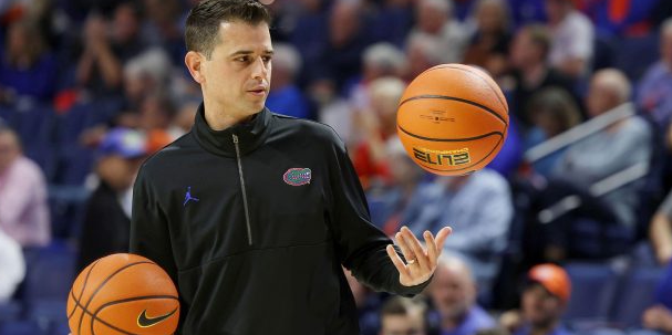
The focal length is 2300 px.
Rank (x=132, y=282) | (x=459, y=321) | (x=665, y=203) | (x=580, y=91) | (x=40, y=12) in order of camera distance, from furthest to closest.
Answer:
(x=40, y=12) > (x=580, y=91) > (x=665, y=203) > (x=459, y=321) > (x=132, y=282)

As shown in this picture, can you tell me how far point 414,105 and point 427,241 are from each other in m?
0.91

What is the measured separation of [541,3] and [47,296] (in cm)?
655

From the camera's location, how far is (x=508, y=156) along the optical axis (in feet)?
54.4

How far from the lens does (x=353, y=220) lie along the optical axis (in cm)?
671

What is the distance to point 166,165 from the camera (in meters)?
6.78

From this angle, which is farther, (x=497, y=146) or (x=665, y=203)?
(x=665, y=203)

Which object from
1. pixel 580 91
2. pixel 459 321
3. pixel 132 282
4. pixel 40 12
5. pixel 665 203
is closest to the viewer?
pixel 132 282

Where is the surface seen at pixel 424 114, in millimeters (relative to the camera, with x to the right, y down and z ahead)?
(269, -162, 6981)

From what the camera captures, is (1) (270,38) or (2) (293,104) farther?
(2) (293,104)

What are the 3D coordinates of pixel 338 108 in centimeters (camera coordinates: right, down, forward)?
(2, -52, 2016)

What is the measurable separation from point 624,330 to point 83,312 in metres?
7.76

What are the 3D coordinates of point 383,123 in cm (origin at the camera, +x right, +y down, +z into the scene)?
(38, -35, 1810)

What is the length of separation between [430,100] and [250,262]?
84 centimetres

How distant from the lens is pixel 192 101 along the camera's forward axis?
21.0 metres

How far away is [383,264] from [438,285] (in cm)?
634

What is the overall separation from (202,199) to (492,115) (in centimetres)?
93

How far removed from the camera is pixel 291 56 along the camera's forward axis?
67.5 ft

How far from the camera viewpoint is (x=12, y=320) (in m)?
15.4

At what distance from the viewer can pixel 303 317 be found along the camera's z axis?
6.49 meters

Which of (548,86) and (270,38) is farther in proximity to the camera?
(548,86)

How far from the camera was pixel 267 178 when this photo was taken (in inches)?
262

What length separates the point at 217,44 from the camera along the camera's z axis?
6.58m
